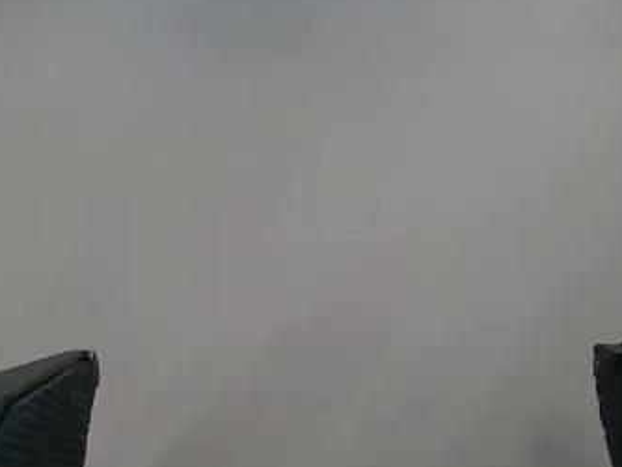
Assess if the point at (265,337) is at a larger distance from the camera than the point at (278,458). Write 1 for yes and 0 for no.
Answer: 1
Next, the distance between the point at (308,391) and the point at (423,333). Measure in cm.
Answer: 3.0 cm or so.
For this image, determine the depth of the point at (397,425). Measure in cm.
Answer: It's roughly 15.1 cm from the lens.
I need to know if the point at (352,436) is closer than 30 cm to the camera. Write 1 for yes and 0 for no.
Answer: 1
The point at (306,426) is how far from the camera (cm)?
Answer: It's about 15.4 cm away.
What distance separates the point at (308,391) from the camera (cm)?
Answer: Close to 16.0 cm.
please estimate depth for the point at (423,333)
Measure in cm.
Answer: Estimated at 16.9 cm.
